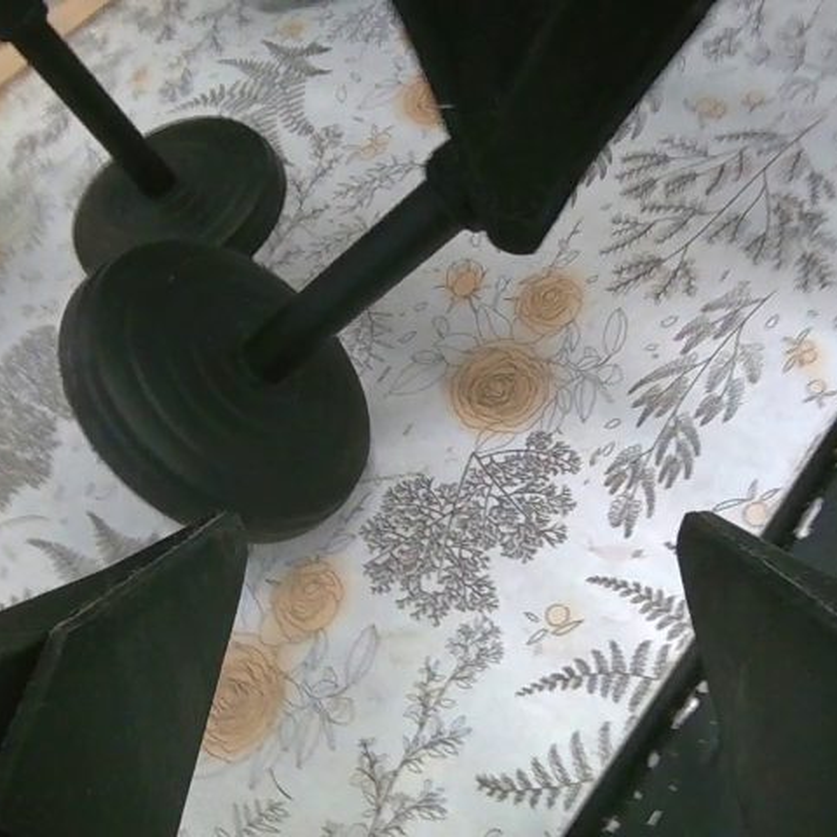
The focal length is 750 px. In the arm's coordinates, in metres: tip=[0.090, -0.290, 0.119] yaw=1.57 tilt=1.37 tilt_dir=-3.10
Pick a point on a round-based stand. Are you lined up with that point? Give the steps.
Round-based stand: at (224, 443)
Spot straight below the gripper: (533, 638)
Offset right in the picture ~ -0.082 m
Offset up in the picture ~ 0.047 m
Picture right, in the arm's axes = (cos(yaw), sin(yaw)) = (cos(1.57), sin(1.57)) = (0.001, 1.000)
Picture up, in the arm's axes = (-sin(yaw), cos(yaw)) = (-1.000, 0.001)
Move = offset right * picture right + offset up * picture up = -0.082 * (0.001, 1.000) + 0.047 * (-1.000, 0.001) = (-0.047, -0.082) m
Goal = tip + move = (0.090, -0.290) + (-0.047, -0.082) = (0.043, -0.372) m
Length of the move = sqrt((-0.047)**2 + (-0.082)**2) = 0.095 m
Lined up (within 0.02 m)? 0.095 >= 0.02, so no
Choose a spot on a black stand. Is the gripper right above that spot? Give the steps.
Black stand: at (192, 183)
Spot straight below the gripper: (533, 638)
Offset right in the picture ~ -0.151 m
Offset up in the picture ~ 0.214 m
Picture right, in the arm's axes = (cos(yaw), sin(yaw)) = (cos(1.57), sin(1.57)) = (0.001, 1.000)
Picture up, in the arm's axes = (-sin(yaw), cos(yaw)) = (-1.000, 0.001)
Move = offset right * picture right + offset up * picture up = -0.151 * (0.001, 1.000) + 0.214 * (-1.000, 0.001) = (-0.214, -0.151) m
Goal = tip + move = (0.090, -0.290) + (-0.214, -0.151) = (-0.124, -0.441) m
Length of the move = sqrt((-0.214)**2 + (-0.151)**2) = 0.262 m
Lined up (within 0.02 m)? 0.262 >= 0.02, so no
